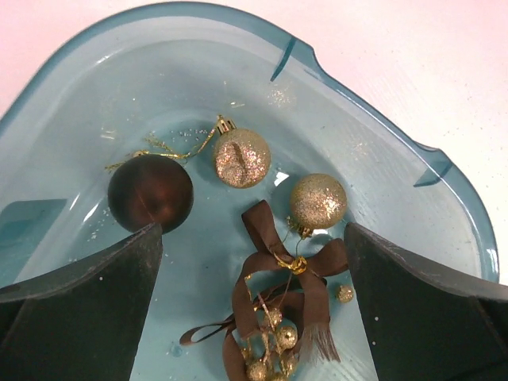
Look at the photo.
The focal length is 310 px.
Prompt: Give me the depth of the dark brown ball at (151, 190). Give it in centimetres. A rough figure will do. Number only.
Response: 16

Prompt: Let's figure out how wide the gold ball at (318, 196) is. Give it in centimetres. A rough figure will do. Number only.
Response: 4

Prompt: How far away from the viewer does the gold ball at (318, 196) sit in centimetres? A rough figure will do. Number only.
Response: 20

